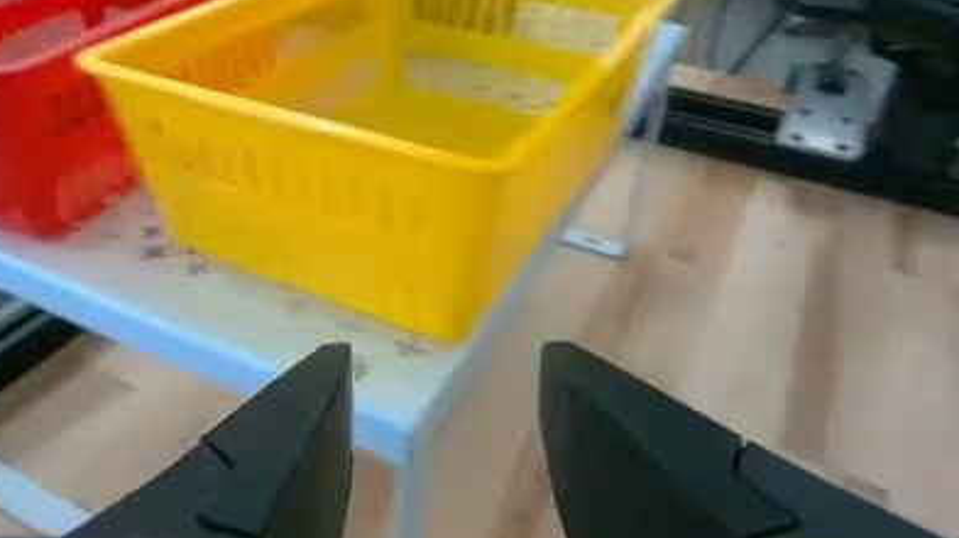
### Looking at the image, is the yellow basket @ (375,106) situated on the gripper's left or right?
left

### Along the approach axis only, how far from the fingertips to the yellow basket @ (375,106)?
~204 millimetres

